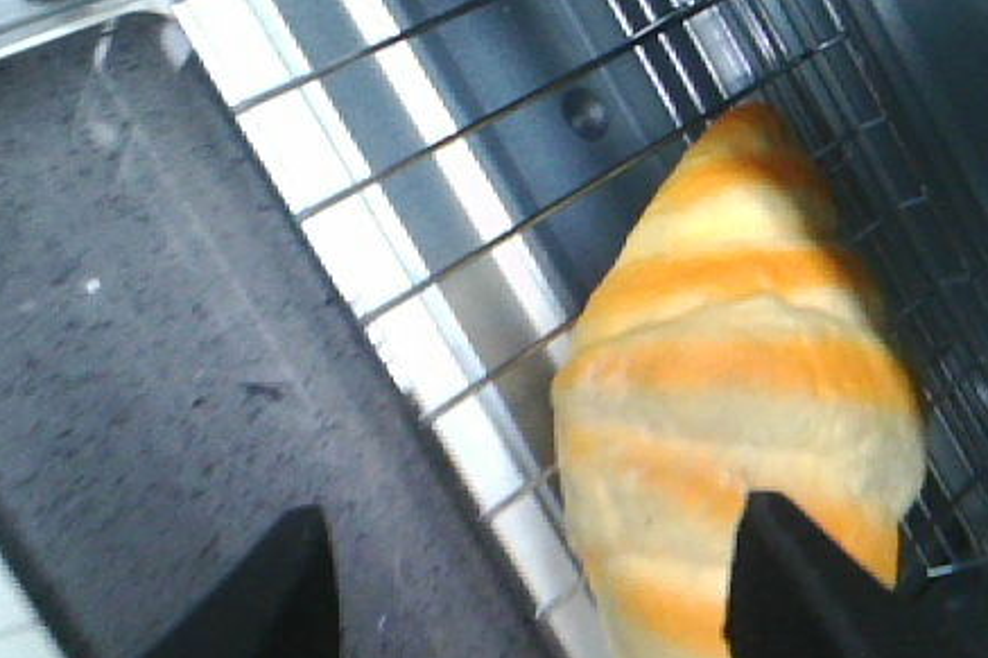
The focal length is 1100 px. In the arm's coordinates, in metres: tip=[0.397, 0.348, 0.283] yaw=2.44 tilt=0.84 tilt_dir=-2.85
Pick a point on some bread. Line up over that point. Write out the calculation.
Bread: pixel (729, 371)
Where the gripper would land: (173, 628)
Gap right in the image: about 0.067 m
Gap up in the image: about 0.040 m
Image right, in the arm's axes = (cos(yaw), sin(yaw)) = (cos(2.44), sin(2.44)) = (-0.764, 0.645)
Image up, in the arm's axes = (-sin(yaw), cos(yaw)) = (-0.645, -0.764)
Move = gap right * image right + gap up * image up = 0.067 * (-0.764, 0.645) + 0.040 * (-0.645, -0.764) = (-0.077, 0.013) m
New position = tip + move = (0.397, 0.348) + (-0.077, 0.013) = (0.320, 0.361) m
Length of the move = sqrt((-0.077)^2 + 0.013^2) = 0.078 m
Already lined up (within 0.02 m)? 0.078 >= 0.02, so no
